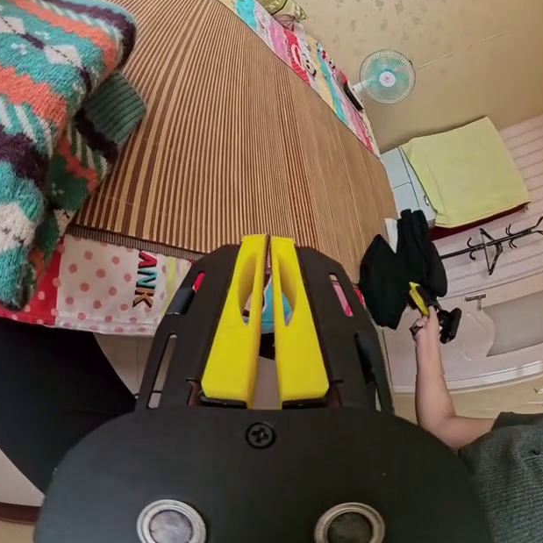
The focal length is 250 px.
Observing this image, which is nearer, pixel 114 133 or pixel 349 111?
pixel 114 133

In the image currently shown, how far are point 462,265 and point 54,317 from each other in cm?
280.7

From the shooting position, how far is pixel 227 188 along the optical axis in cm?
38.5

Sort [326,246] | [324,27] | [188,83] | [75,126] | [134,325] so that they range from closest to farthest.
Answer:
[75,126] < [134,325] < [188,83] < [326,246] < [324,27]

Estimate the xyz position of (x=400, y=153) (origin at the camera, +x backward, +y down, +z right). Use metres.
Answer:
(-2.178, -1.198, 1.356)

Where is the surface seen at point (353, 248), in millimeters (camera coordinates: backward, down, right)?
(-731, -66, 253)

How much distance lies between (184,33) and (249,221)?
459 millimetres

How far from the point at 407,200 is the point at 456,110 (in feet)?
3.588

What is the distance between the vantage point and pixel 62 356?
21.4cm

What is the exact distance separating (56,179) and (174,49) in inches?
15.04

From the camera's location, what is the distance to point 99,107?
0.653 ft

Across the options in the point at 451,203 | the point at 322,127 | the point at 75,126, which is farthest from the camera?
the point at 451,203

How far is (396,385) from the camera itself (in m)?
2.263

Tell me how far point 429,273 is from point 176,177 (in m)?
1.053

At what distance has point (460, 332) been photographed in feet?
6.402

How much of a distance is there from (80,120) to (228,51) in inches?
19.87

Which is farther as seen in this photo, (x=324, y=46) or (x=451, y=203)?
(x=451, y=203)

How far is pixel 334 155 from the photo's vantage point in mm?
821

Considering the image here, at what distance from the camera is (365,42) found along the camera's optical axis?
1.184 metres

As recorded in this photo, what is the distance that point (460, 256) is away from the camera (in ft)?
6.730

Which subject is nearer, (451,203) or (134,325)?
(134,325)

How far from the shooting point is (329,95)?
103.7 cm

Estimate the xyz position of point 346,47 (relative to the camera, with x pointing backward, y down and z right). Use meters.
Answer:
(-1.245, -1.564, 0.542)
